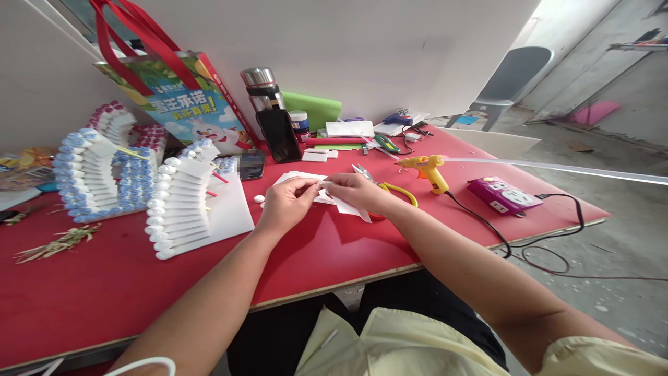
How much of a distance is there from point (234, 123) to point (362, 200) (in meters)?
0.418

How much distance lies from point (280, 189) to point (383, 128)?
49.5 cm

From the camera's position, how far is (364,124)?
1.779ft

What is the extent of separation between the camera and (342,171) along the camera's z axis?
41.1cm

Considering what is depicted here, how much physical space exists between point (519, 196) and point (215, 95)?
654mm

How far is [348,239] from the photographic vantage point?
0.910 feet

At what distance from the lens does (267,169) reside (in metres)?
0.441

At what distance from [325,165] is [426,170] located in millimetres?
239

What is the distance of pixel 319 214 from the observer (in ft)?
1.056

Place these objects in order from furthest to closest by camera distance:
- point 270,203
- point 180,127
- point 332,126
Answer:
point 332,126, point 180,127, point 270,203

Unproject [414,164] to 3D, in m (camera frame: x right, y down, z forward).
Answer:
(0.177, -0.067, 0.349)

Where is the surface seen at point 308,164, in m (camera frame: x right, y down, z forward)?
(-0.066, -0.088, 0.450)

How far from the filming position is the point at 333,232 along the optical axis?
0.286m

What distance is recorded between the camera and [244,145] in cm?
46.8

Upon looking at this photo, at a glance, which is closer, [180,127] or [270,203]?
[270,203]

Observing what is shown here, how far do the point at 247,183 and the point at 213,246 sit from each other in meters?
0.183

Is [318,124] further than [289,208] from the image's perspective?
Yes

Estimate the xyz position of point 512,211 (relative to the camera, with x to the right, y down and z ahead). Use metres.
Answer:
(0.321, 0.056, 0.289)

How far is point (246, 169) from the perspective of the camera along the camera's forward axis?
0.438m

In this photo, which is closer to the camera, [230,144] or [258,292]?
[258,292]

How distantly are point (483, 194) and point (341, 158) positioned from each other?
1.096ft

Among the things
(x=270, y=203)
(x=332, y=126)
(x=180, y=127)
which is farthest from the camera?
(x=332, y=126)

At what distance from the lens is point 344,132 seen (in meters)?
0.516
